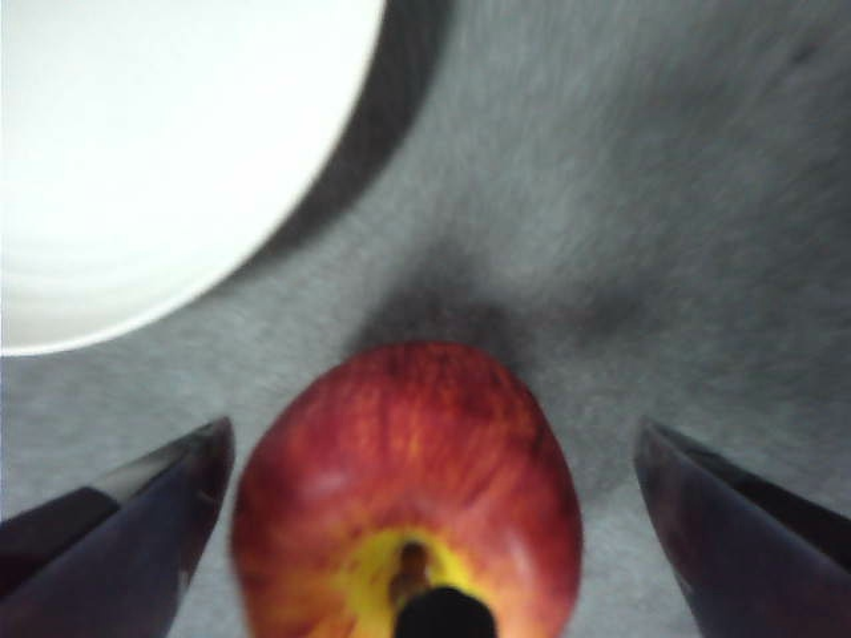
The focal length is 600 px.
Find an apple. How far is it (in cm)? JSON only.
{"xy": [412, 475], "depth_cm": 10.1}
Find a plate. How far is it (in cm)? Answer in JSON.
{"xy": [169, 126], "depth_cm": 16.3}
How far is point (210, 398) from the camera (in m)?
0.175
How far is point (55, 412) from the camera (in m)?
0.181
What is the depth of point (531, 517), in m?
0.103
